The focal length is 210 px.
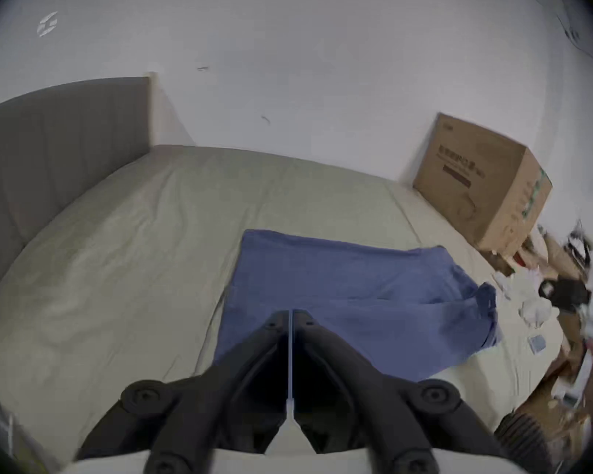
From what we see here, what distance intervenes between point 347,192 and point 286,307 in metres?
0.569

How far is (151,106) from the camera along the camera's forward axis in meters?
0.714

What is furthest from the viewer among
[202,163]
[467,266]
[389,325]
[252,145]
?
[252,145]

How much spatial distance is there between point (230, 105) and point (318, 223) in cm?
74.4

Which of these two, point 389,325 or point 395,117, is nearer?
point 389,325

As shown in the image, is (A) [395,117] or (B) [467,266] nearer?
(B) [467,266]

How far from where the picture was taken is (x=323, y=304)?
339 millimetres

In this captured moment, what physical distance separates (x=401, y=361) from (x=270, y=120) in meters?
1.026

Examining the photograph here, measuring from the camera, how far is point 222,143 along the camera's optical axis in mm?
933

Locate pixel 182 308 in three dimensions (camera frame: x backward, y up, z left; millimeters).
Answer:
(-270, -110, 170)

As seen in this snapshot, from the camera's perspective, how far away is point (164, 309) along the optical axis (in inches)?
10.19

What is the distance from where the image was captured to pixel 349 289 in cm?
37.8

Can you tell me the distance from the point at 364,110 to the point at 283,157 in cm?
48.7

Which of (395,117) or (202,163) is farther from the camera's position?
(395,117)

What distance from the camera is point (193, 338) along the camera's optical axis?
0.241m

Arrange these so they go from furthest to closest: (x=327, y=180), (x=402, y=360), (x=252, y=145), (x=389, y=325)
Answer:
(x=252, y=145)
(x=327, y=180)
(x=389, y=325)
(x=402, y=360)

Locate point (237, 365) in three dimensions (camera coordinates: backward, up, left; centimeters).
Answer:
(-6.3, -4.6, 2.1)

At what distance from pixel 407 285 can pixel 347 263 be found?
150 millimetres

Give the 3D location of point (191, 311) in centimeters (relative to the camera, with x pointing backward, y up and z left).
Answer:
(-27.2, -11.3, 15.5)

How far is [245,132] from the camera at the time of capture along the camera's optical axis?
3.010 ft

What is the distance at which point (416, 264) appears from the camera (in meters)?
0.483

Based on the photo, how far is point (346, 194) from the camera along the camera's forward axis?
2.500 ft

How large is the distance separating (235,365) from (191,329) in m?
0.241
